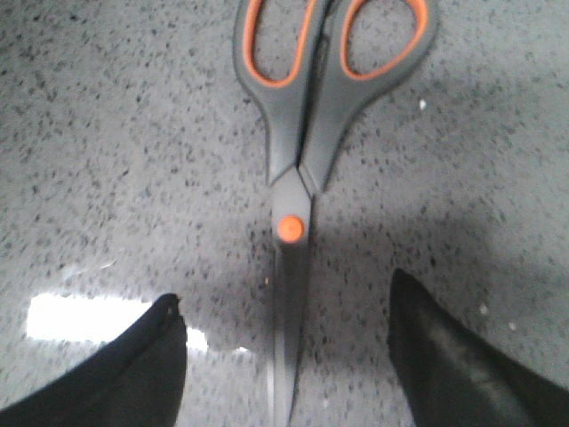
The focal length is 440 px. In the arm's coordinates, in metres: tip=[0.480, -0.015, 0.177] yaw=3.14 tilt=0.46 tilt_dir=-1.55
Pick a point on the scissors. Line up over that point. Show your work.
Scissors: pixel (303, 137)
Spot straight below the gripper: (293, 298)
Offset right in the picture: about 0.005 m
Offset up in the picture: about 0.064 m
Picture right, in the arm's axes = (cos(yaw), sin(yaw)) = (cos(3.14), sin(3.14)) = (-1.000, 0.002)
Picture up, in the arm's axes = (-sin(yaw), cos(yaw)) = (-0.002, -1.000)
Move = offset right * picture right + offset up * picture up = 0.005 * (-1.000, 0.002) + 0.064 * (-0.002, -1.000) = (-0.005, -0.064) m
New position = tip + move = (0.480, -0.015) + (-0.005, -0.064) = (0.475, -0.079) m
Distance to move = sqrt((-0.005)^2 + (-0.064)^2) = 0.064 m
Lined up before moving (within 0.02 m)? 0.064 >= 0.02, so no
